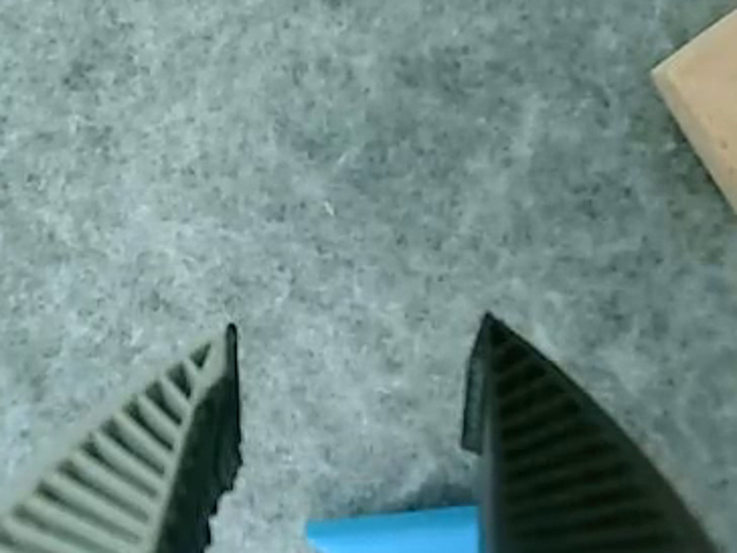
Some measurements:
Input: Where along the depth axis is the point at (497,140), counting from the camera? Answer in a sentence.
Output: It's 15.9 cm away.
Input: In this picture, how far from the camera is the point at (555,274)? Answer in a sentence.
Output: The camera is 16.4 cm from the point at (555,274).
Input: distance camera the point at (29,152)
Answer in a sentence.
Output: The point at (29,152) sits about 15.4 cm away.
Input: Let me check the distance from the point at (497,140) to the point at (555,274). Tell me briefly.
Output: About 2.6 cm apart.
